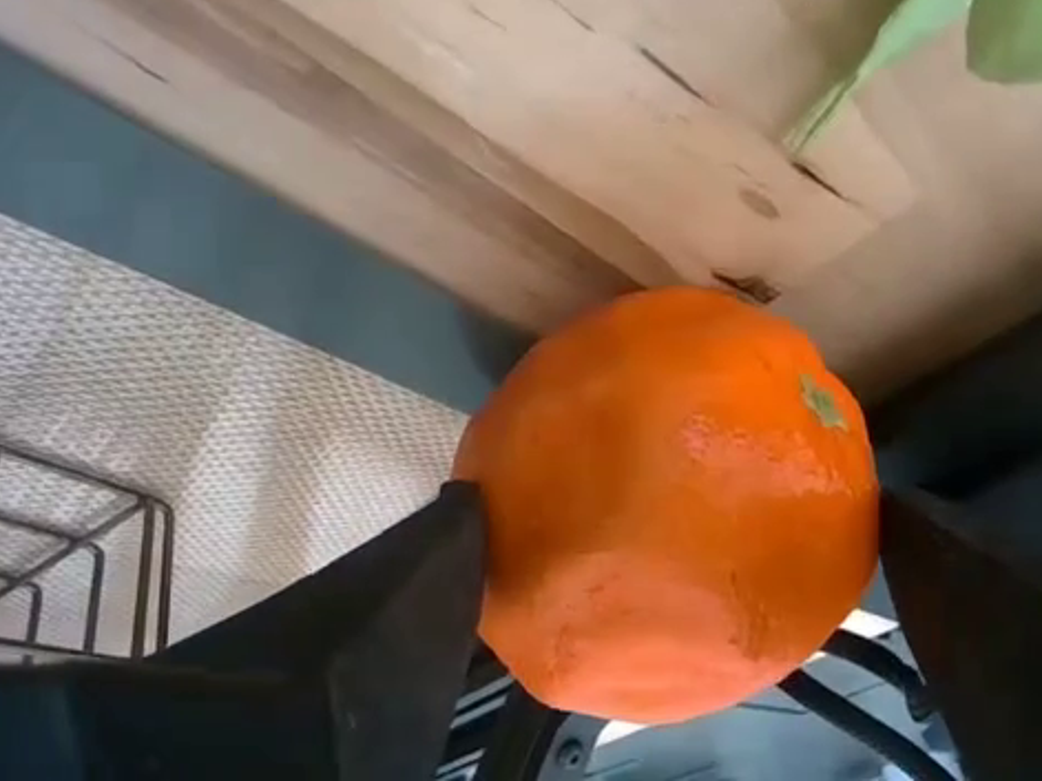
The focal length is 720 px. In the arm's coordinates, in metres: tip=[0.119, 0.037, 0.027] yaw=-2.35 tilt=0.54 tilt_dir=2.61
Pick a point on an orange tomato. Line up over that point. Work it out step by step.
Orange tomato: pixel (675, 505)
Going straight down, the gripper lands at: (697, 512)
Error right in the picture ~ -0.005 m
Error up in the picture ~ 0.015 m
Picture right, in the arm's axes = (cos(yaw), sin(yaw)) = (cos(-2.35), sin(-2.35)) = (-0.703, -0.711)
Picture up, in the arm's axes = (-sin(yaw), cos(yaw)) = (0.711, -0.703)
Move = error right * picture right + error up * picture up = -0.005 * (-0.703, -0.711) + 0.015 * (0.711, -0.703) = (0.014, -0.007) m
New position = tip + move = (0.119, 0.037) + (0.014, -0.007) = (0.133, 0.030) m
Length of the move = sqrt(0.014**2 + (-0.007)**2) = 0.016 m
Lined up before moving (within 0.02 m)? 0.016 < 0.02, so yes
